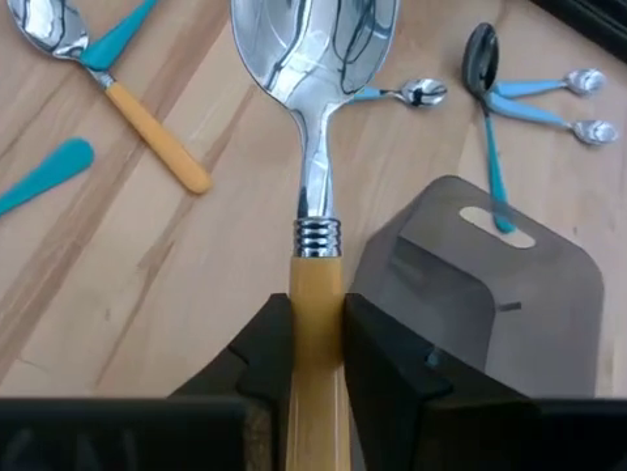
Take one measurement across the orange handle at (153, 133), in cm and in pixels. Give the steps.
Physical size ≈ 9.9 cm
Endpoints: (109, 86), (206, 190)
Size in pixels = sqrt((206 - 109)^2 + (190 - 86)^2) = 142 px
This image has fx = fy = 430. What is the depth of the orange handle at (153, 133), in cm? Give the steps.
Depth = focal length * physical size / size in pixels = 430 * 9.9 / 142 = 30.0 cm
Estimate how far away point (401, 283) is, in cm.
32.1
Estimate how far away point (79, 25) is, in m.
0.30
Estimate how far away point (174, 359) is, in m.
0.26
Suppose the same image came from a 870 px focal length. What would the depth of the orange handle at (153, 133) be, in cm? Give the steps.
Depth = focal length * physical size / size in pixels = 870 * 9.9 / 142 = 60.7 cm
